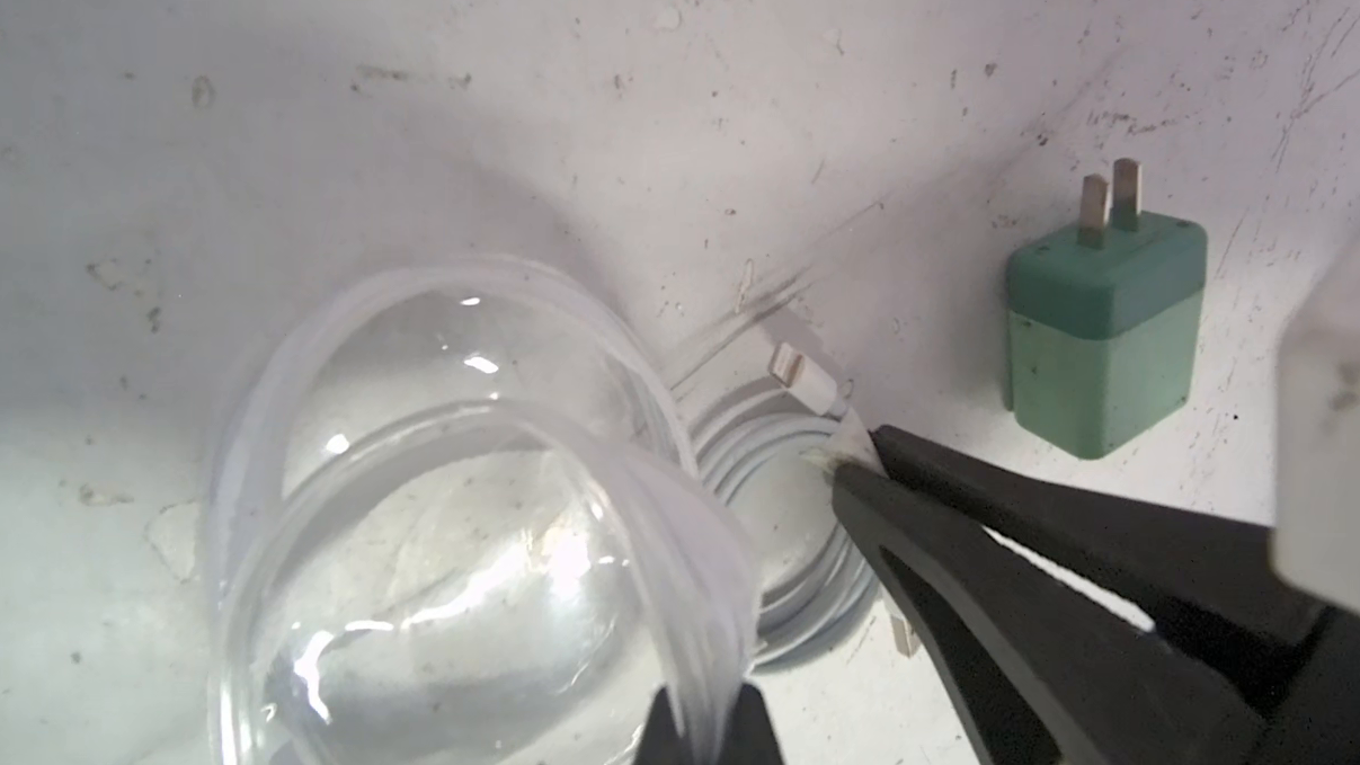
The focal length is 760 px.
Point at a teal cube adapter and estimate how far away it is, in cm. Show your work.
Pixel: (1105, 286)
Edge pixels: (1007, 308), (1200, 308)
Apparent span = 1200 - 1007 = 193 px
Actual span ≈ 4.4 cm
Distance = focal length × actual span / apparent span = 760 × 4.4 / 193 = 17.3 cm
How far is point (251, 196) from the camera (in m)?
0.106
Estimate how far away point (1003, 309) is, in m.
0.188
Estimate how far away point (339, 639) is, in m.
0.123
